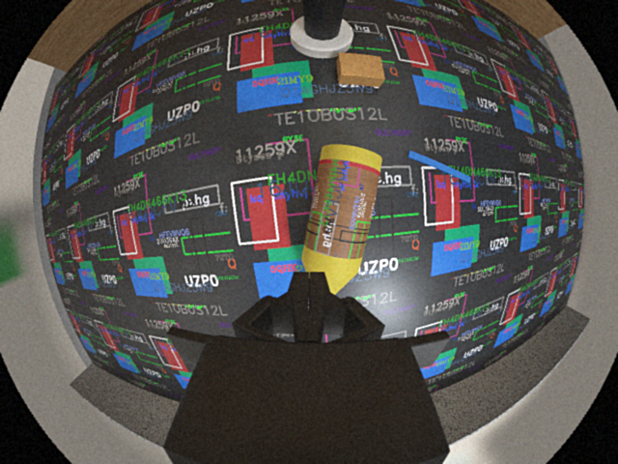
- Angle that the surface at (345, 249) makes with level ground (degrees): 10
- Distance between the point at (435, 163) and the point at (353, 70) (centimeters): 16.5
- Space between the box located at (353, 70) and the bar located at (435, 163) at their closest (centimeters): 9.8
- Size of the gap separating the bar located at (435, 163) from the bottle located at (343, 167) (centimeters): 5.9
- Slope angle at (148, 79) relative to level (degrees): 0
